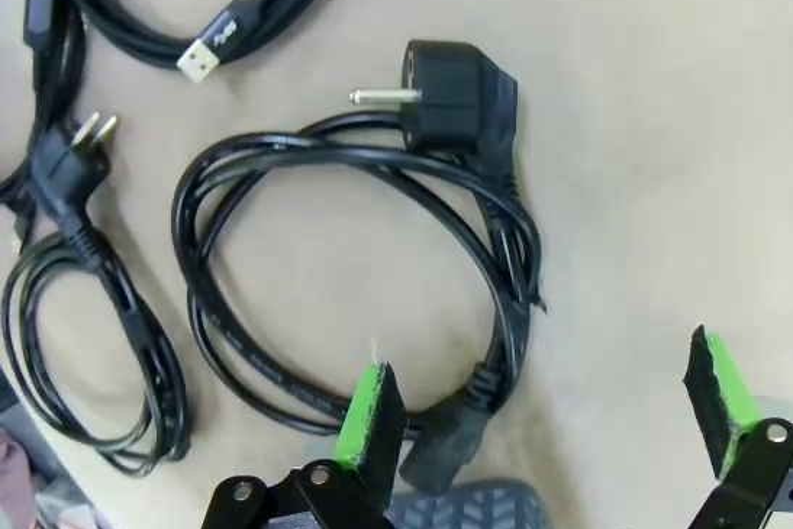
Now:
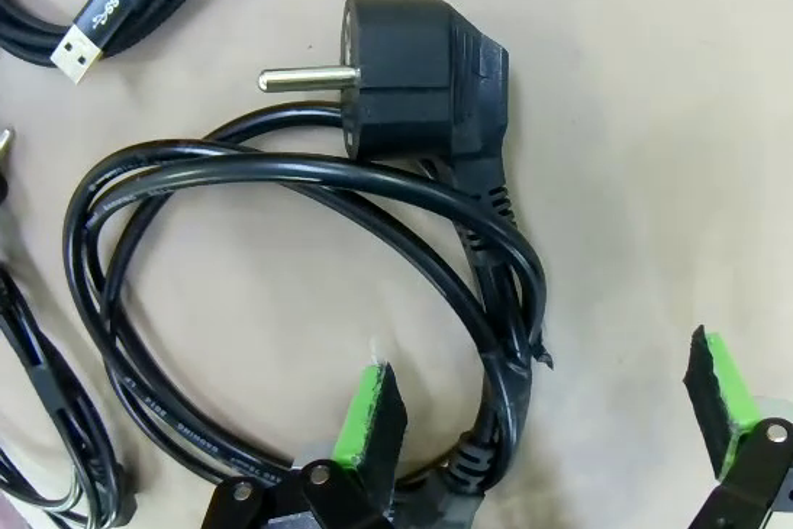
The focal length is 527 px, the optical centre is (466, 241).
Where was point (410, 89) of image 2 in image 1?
[453, 104]
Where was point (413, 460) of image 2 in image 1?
[436, 392]
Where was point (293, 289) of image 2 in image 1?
[355, 248]
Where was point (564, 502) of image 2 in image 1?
[558, 435]
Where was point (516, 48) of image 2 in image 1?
[525, 76]
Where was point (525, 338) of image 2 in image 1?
[525, 287]
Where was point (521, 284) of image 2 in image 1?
[523, 245]
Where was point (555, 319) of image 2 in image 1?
[550, 276]
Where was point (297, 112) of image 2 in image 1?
[370, 117]
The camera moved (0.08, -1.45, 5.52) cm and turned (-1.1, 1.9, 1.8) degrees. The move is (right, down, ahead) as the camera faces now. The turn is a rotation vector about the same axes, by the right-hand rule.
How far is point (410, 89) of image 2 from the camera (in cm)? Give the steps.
Same point in image 1: (453, 104)
Lens distortion: small
Corrected for the turn = (453, 104) rotated by (1.1, -1.9, -1.8) degrees = (431, 94)
Disparity in x = 431 − 410 = 21 px
Pixels from centre = 431 − 466 = -35 px
Depth = (focal length × move right − pixels from centre × move ahead) / disparity = (527 × 0.08 − (-35) × 5.52) / 21 = (42.16 − (-193.2)) / 21 = 235.36 / 21 = 11.2 cm
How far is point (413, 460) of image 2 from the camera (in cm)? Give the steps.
Same point in image 1: (436, 392)
Lens distortion: too large to triangulate
Depth ≈ 17.9 cm
